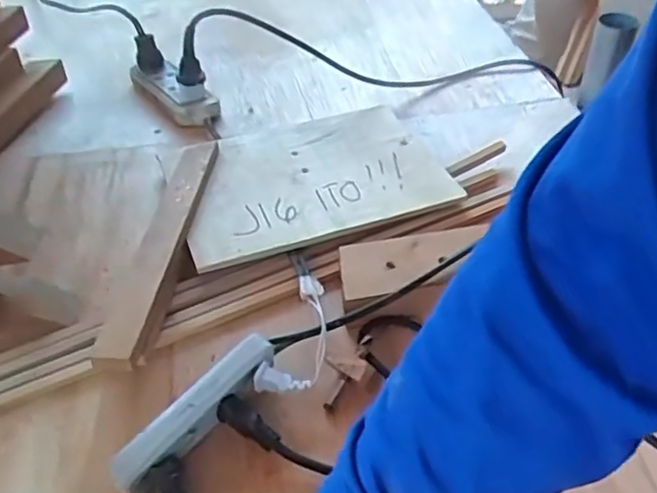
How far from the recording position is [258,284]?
1.943 ft

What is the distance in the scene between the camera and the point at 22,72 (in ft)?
2.699

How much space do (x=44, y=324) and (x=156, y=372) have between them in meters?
0.110

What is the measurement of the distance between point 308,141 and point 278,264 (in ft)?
0.638

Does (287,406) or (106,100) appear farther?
(106,100)

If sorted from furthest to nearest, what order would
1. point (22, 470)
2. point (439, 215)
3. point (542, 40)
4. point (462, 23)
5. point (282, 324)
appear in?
point (542, 40) > point (462, 23) > point (439, 215) > point (282, 324) > point (22, 470)

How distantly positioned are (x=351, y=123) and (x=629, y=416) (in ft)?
1.897

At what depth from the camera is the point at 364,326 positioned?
0.561 metres

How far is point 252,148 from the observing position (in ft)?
2.384

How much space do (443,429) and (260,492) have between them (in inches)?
9.85

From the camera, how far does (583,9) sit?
1520 mm

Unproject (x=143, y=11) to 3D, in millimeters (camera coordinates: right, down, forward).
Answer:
(-326, -415, 1145)

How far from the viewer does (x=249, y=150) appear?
72.4 centimetres

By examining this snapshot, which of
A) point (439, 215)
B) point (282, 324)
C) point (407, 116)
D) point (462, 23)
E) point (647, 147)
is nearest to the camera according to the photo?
point (647, 147)

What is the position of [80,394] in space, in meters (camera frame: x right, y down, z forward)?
(-0.192, 0.114, 0.503)

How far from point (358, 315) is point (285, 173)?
0.217 metres

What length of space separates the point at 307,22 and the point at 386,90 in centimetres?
34.5

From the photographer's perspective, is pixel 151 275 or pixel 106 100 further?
pixel 106 100

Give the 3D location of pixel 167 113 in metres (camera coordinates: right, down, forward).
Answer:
(-0.196, -0.162, 0.790)

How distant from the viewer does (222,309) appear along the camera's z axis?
1.889ft

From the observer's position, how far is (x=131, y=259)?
1.975 feet

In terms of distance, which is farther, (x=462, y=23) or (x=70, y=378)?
(x=462, y=23)

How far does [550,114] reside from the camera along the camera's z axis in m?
0.802
